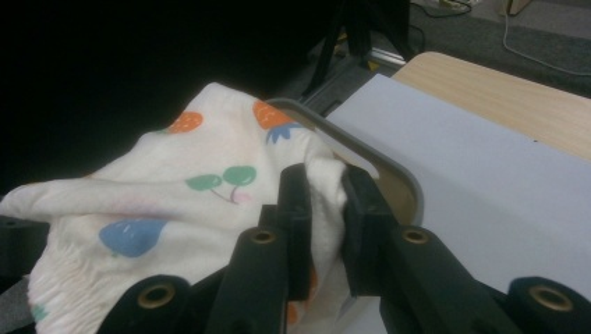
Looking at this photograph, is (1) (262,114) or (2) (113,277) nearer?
(2) (113,277)

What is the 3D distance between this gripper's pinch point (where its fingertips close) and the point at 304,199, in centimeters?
3.6

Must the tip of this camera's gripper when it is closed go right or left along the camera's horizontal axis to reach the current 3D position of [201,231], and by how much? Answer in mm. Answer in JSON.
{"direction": "left", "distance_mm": 40}

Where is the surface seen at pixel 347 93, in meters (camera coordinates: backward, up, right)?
(-1.426, 0.344, 0.248)

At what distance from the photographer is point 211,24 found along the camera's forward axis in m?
1.023

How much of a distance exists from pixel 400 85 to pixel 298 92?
1.139 metres

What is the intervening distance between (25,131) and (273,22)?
0.904 meters

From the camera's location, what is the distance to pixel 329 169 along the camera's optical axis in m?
0.095

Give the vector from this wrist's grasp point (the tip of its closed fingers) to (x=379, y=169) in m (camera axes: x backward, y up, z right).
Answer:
(-0.122, 0.005, 0.057)

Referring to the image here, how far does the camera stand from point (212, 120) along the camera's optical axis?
16.3 cm

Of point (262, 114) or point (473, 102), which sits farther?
point (473, 102)

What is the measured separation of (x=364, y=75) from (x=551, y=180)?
1.299 m

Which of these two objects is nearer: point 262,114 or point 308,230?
point 308,230

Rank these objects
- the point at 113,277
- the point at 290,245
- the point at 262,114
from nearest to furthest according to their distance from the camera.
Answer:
the point at 290,245, the point at 113,277, the point at 262,114

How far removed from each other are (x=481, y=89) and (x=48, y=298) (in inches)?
17.38

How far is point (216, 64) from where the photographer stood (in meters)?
1.126

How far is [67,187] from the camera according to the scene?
0.380ft

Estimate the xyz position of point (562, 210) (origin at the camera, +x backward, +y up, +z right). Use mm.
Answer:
(-253, -37, 225)

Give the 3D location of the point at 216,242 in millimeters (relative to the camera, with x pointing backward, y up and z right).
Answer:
(-99, -25, -26)

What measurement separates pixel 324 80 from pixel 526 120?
3.960ft

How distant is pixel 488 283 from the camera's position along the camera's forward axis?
0.237 m

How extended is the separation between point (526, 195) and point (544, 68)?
1.260 meters

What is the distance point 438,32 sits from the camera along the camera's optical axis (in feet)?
4.813

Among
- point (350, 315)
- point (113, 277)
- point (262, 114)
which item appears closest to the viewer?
point (113, 277)

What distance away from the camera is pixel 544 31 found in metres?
1.283

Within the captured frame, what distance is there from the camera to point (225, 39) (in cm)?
109.4

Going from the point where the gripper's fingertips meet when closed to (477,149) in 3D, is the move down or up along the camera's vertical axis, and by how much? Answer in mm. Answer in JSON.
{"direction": "up", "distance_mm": 24}
